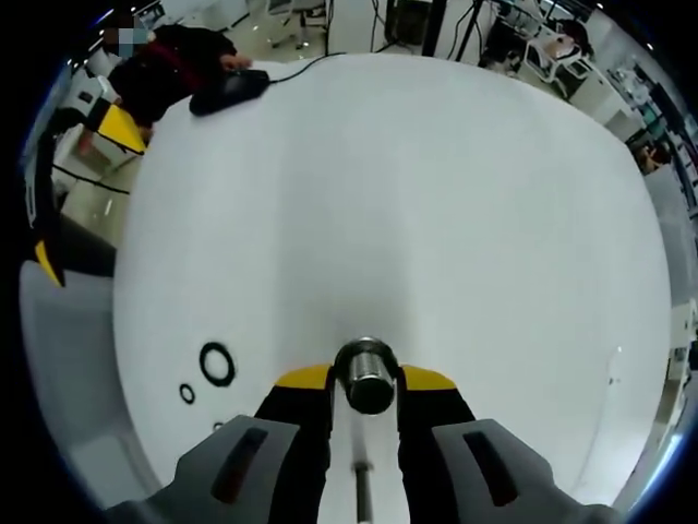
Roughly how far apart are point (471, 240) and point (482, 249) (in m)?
0.011

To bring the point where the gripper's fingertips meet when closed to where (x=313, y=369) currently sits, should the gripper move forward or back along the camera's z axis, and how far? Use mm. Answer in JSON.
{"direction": "back", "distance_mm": 30}

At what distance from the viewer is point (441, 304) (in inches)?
5.84

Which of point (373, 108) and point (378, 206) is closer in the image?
point (378, 206)

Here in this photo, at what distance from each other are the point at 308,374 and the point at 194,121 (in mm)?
305

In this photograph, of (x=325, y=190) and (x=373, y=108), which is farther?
(x=373, y=108)

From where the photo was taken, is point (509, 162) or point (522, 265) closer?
point (522, 265)

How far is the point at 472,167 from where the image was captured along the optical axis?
0.173 meters

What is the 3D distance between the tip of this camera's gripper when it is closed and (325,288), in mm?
59

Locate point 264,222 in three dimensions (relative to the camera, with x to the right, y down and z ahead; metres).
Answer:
(-0.068, -0.033, 0.160)

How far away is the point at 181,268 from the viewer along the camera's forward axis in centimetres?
15.2

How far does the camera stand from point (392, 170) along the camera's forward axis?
0.170m

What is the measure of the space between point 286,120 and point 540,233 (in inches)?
10.23

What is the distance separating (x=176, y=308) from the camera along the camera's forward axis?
0.145 m

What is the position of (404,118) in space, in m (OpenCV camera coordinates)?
(0.044, -0.140, 0.183)

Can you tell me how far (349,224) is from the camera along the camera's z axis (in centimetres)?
16.0

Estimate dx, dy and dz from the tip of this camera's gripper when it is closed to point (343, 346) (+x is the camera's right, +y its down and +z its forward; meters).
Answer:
(-0.013, -0.011, 0.017)

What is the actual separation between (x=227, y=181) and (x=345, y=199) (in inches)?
4.18

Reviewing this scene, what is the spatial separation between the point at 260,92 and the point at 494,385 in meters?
0.358

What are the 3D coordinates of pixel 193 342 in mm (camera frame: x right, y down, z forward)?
(-126, 58, 140)

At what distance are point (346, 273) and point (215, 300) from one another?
100mm

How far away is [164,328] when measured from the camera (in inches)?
5.57

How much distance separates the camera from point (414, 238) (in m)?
0.158

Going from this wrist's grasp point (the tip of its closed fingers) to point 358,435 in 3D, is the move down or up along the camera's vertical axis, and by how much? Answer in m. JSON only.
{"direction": "down", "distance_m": 0.053}

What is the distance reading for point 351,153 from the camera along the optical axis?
0.173 metres
